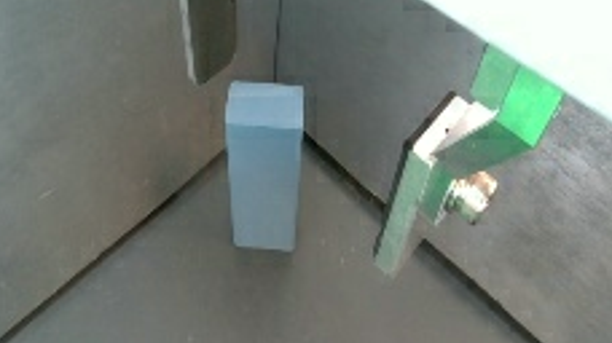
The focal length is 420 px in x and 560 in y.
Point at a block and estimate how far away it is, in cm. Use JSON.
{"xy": [264, 124], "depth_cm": 26.4}
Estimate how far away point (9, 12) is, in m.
0.29
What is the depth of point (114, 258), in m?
0.34
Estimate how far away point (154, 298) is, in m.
0.32
